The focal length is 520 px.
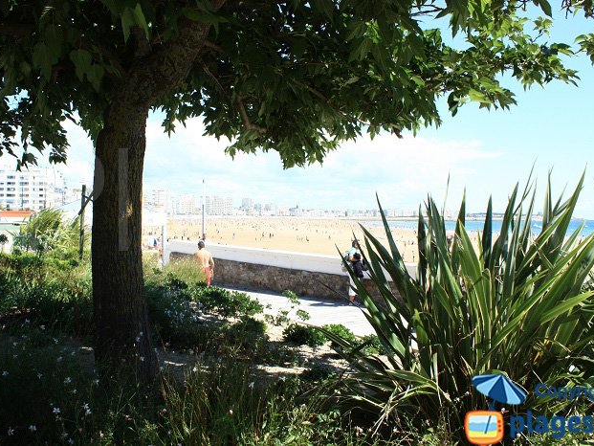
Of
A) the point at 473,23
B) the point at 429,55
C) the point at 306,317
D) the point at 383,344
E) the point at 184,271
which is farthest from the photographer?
the point at 184,271

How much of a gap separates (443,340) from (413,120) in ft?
10.1

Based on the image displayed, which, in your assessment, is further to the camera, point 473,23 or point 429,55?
point 429,55

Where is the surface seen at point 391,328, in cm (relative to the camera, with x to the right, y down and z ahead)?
(58, 65, 322)

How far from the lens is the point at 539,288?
8.83ft

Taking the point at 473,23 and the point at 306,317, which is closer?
the point at 473,23

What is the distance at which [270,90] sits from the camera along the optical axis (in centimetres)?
421

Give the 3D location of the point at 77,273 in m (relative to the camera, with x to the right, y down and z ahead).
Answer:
(-3.69, 0.85, 8.81)

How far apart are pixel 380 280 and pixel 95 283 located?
2226 mm

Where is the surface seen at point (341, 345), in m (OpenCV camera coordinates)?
(0.29, 0.77, 3.34)

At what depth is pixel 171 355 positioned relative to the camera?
17.2 ft

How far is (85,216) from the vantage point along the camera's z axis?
14597mm

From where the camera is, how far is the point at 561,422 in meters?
2.54

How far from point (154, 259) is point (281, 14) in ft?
35.0

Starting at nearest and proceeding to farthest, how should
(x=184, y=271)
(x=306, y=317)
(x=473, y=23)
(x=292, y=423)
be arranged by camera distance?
(x=292, y=423) → (x=473, y=23) → (x=306, y=317) → (x=184, y=271)

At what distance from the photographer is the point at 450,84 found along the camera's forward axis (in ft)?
15.5

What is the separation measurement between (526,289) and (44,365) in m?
2.97

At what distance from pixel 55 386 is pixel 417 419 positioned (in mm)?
2079

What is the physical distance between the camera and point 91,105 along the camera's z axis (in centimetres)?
550

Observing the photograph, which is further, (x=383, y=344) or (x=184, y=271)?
(x=184, y=271)

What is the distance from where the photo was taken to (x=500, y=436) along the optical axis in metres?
2.38

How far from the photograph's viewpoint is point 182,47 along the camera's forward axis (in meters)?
3.85

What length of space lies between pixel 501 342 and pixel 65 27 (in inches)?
117
